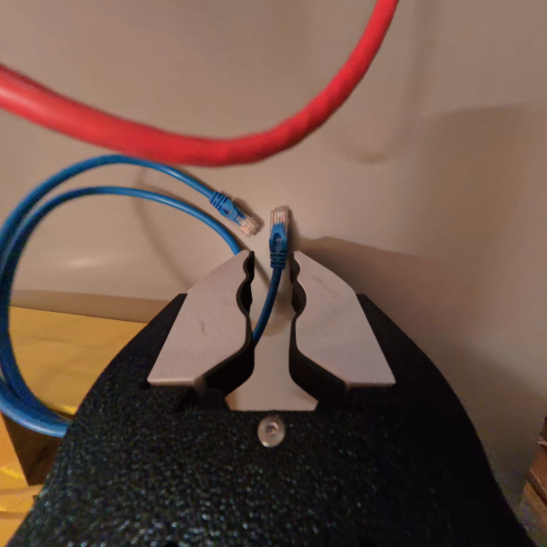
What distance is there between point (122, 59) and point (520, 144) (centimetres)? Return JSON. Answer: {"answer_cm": 25.1}
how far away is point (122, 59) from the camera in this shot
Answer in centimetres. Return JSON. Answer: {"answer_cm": 16.2}
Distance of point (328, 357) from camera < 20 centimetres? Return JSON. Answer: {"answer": true}
